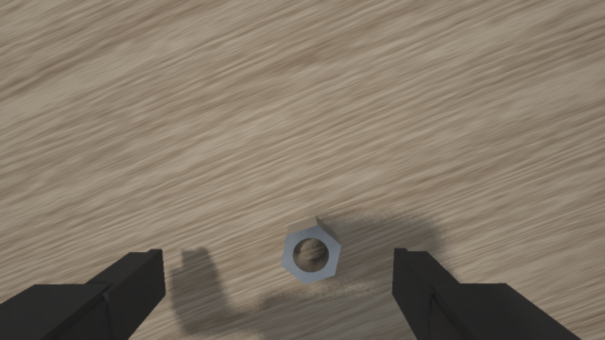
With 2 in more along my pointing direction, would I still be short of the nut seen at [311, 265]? no
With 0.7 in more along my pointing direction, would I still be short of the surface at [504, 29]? yes
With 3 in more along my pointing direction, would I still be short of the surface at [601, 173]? no
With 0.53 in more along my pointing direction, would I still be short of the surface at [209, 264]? yes
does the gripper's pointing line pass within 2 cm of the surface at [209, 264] no
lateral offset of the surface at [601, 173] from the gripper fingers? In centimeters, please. right: 16 cm
